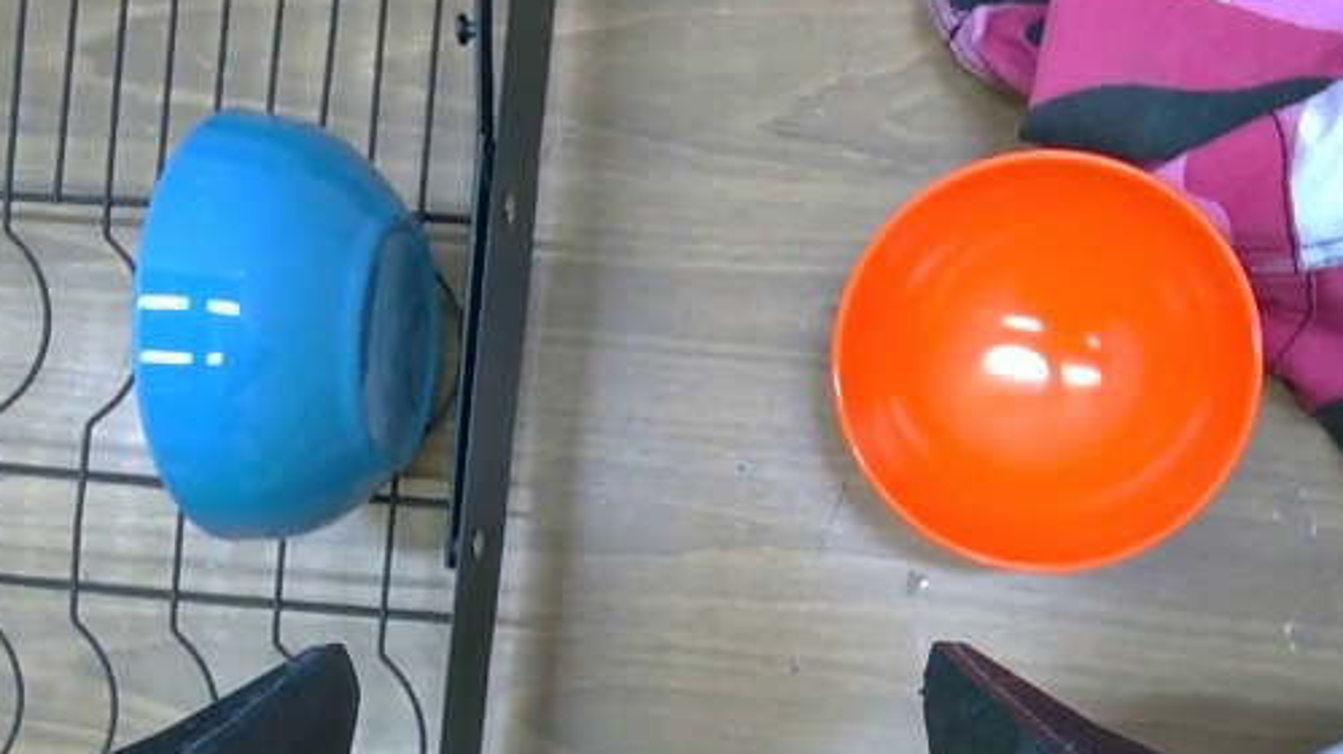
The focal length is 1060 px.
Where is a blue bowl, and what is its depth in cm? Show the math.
Position in the image: (283, 308)
Endpoints: (287, 119), (287, 534)
Apparent size = 534 - 119 = 415 px
True size ~ 10.5 cm
Distance from the camera = focal length * true size / apparent size = 1060 * 10.5 / 415 = 26.8 cm
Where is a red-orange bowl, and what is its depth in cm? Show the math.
Position in the image: (1050, 335)
Endpoints: (898, 212), (1195, 509)
Apparent size = sqrt((1195 - 898)**2 + (509 - 212)**2) = 420 px
True size ~ 11.3 cm
Distance from the camera = focal length * true size / apparent size = 1060 * 11.3 / 420 = 28.5 cm
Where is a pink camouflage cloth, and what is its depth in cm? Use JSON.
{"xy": [1306, 52], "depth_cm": 27.9}
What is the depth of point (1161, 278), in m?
0.29
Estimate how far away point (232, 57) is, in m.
0.36
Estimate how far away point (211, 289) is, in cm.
23.9
